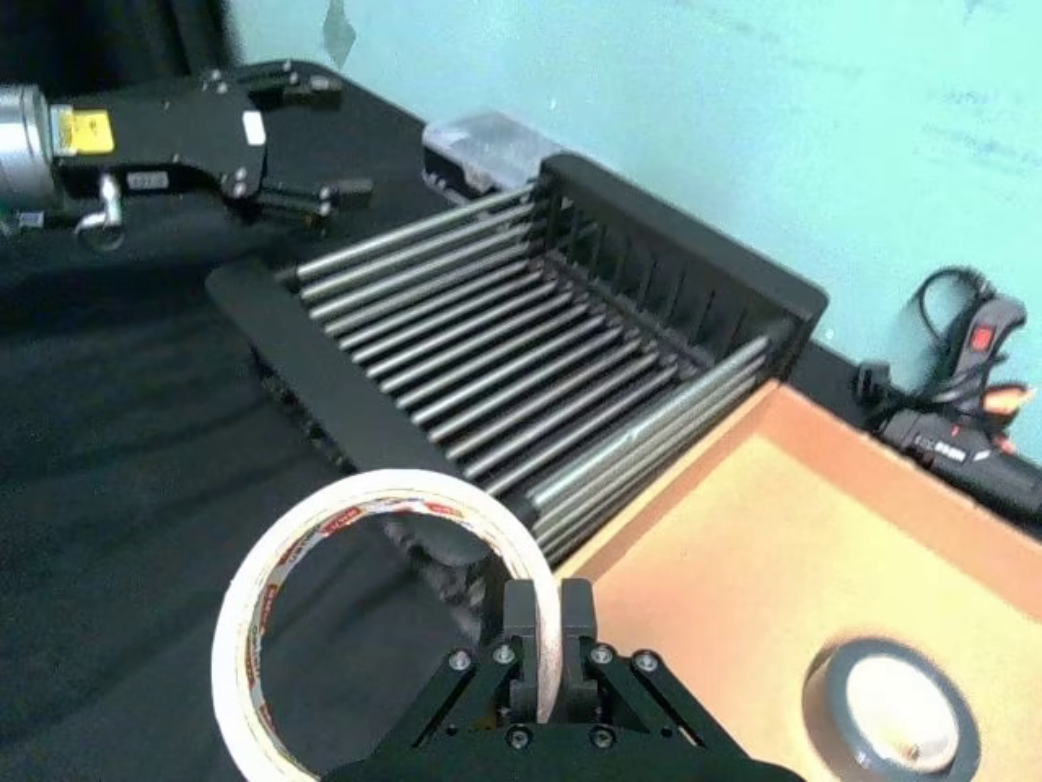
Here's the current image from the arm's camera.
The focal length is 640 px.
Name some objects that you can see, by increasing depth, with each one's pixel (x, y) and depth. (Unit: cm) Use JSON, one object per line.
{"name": "gray tape roll", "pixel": [840, 714], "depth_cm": 25.5}
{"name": "orange cardboard box", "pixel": [788, 533], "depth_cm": 34.6}
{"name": "black power tool", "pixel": [956, 427], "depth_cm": 36.6}
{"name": "black metal roller rack", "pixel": [547, 346], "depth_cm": 41.9}
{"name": "clear plastic box", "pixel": [466, 158], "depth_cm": 53.2}

